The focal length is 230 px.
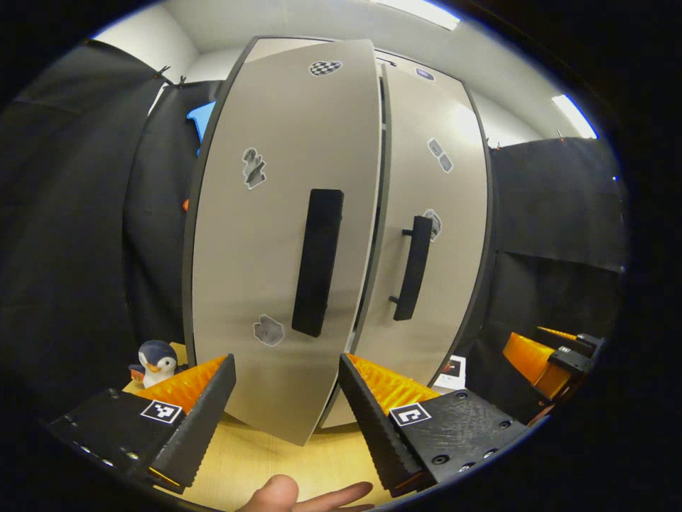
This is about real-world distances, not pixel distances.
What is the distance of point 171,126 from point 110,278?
731 millimetres

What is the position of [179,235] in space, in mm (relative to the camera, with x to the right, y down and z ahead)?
(-618, -94, 714)

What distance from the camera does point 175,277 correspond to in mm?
722

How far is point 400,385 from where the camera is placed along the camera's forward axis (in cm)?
10.2

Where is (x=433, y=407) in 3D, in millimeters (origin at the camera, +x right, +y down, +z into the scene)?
(43, 70, 70)

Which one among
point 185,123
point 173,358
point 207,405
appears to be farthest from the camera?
point 185,123

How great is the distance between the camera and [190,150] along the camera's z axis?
0.664 meters

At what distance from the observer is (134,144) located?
18.56 inches

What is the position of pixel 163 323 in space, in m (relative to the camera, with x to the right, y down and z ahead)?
(-0.752, 0.338, 0.719)

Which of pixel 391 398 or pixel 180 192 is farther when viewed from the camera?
pixel 180 192

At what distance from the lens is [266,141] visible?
0.231m

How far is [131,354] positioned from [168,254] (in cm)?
56.5

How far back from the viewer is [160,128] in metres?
0.546

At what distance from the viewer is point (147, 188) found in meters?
0.587

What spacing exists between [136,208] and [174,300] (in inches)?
18.09

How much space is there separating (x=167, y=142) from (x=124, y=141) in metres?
0.193

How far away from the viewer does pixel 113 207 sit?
1.540 feet

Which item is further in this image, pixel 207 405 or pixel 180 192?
pixel 180 192

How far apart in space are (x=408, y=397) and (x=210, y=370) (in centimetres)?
11.3

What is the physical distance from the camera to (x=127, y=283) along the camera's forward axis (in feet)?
1.962

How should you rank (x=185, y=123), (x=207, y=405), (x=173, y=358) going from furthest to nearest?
(x=185, y=123), (x=173, y=358), (x=207, y=405)

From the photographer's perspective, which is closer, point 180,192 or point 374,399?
point 374,399

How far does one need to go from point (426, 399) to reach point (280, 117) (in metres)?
0.324
